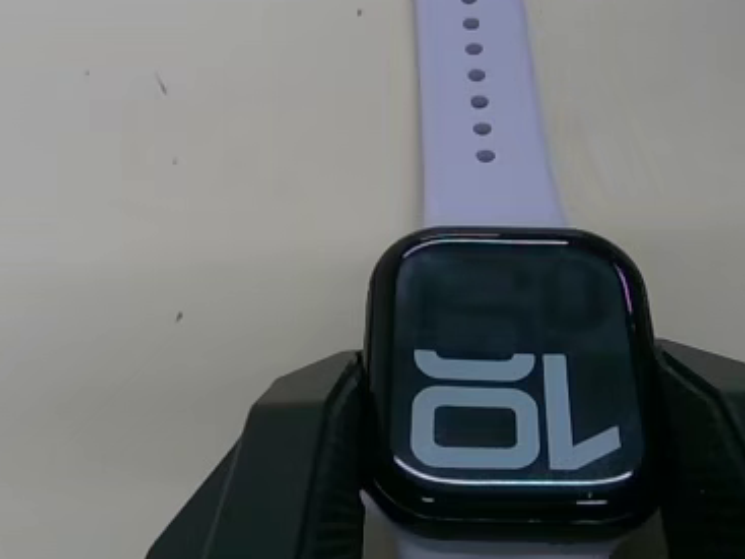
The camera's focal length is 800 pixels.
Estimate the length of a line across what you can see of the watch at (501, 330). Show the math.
Real span ≈ 3.2 cm
Opposite edges: (368, 330), (650, 330)
Apparent span = 650 - 368 = 282 px
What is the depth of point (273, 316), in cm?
12.6
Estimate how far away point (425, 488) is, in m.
0.081
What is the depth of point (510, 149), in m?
0.119
